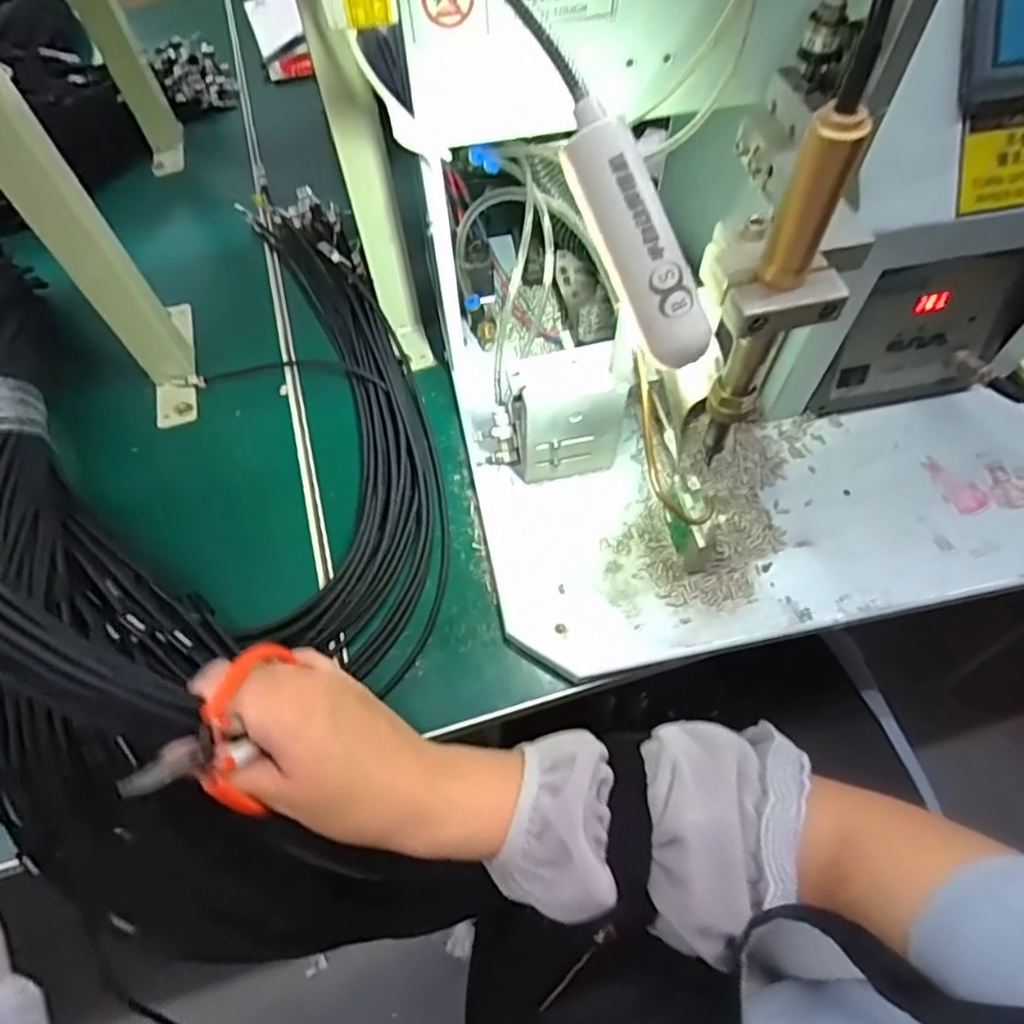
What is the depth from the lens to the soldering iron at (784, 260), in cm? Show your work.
Edges: (871, 120), (706, 460)
True span parallel to the image plane ≈ 14.6 cm
Span in the image = √((871 - 706)² + (460 - 120)²) = 378 px
Focal length ≈ 640 px
Distance from the camera = focal length × true span / span in the image = 640 × 14.6 / 378 = 24.7 cm
